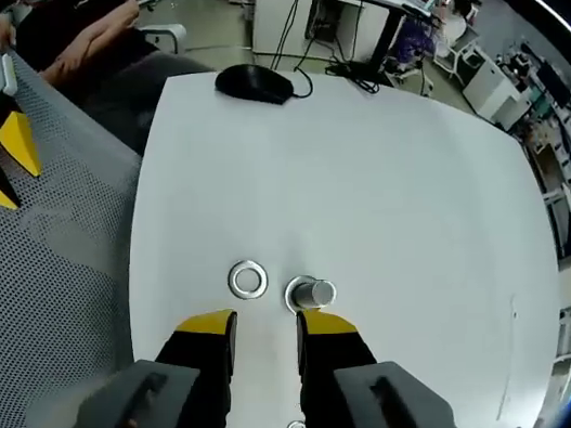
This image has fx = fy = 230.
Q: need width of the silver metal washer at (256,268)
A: 3.4 centimetres
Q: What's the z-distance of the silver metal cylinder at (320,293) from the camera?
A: 13.6 centimetres
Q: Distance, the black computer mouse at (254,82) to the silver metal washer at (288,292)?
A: 26.8 centimetres
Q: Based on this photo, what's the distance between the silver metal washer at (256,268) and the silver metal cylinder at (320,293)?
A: 8.2 centimetres
